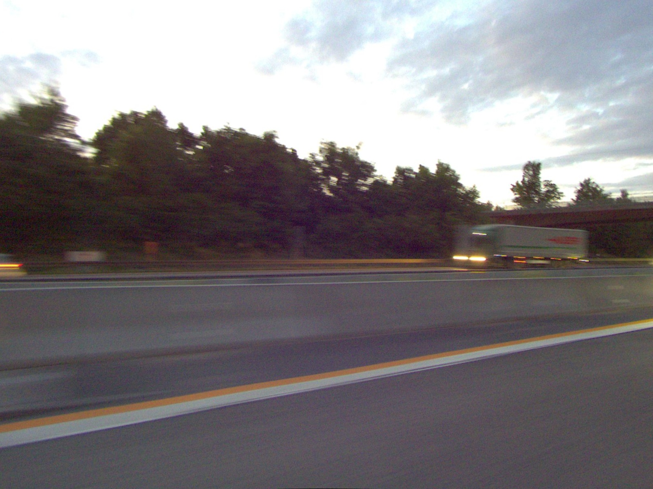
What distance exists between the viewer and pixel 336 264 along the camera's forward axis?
37.9 m

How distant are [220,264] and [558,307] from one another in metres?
24.1

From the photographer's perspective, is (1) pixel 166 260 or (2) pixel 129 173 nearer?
(1) pixel 166 260

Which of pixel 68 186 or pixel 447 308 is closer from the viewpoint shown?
pixel 447 308

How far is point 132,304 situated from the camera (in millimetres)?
5043

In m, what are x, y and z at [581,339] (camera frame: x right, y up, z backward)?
(4.30, -1.54, -6.77)

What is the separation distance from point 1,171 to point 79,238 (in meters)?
6.48

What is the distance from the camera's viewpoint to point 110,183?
37060mm

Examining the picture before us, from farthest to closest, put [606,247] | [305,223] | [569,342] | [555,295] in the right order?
[606,247] → [305,223] → [555,295] → [569,342]

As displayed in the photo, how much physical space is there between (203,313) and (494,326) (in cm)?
541

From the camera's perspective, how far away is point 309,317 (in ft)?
20.2

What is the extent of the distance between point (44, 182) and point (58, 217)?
2.91 metres

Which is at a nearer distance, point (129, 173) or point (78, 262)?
point (78, 262)

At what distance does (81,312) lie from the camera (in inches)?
188

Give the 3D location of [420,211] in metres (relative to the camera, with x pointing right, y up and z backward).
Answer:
(11.66, 3.94, -49.67)

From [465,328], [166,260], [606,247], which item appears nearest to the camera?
[465,328]

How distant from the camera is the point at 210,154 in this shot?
128ft

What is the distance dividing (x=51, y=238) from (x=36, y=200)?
3.22 m

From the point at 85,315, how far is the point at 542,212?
2418 inches

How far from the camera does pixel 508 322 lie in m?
8.12

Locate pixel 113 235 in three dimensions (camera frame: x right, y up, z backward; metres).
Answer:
(-16.71, 0.70, -31.44)

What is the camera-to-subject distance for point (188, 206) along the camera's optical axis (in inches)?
1342

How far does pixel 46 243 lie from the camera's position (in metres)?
28.8
